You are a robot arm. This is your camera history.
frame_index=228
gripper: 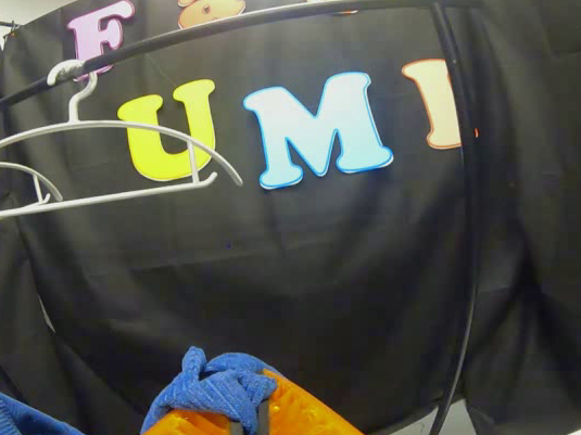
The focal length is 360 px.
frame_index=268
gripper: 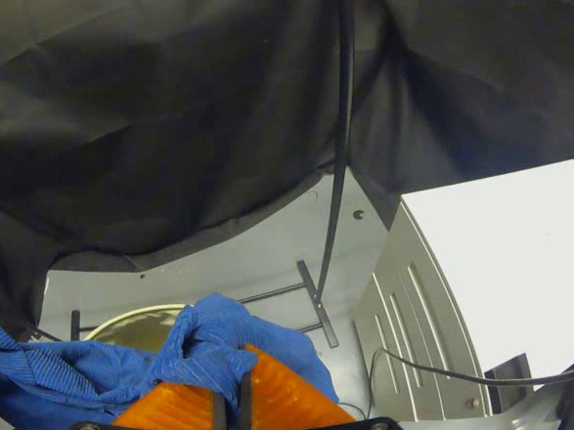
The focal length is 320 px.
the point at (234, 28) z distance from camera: 0.68 metres
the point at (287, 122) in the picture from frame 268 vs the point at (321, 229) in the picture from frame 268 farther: The point at (321, 229) in the picture from frame 268
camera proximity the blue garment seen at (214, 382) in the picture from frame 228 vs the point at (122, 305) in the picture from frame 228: The blue garment seen at (214, 382) in the picture from frame 228
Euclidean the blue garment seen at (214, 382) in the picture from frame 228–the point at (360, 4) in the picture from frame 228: 0.38 metres
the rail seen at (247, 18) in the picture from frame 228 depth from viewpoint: 0.30 metres
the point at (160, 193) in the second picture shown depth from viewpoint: 0.97 metres
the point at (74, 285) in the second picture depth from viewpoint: 1.07 metres
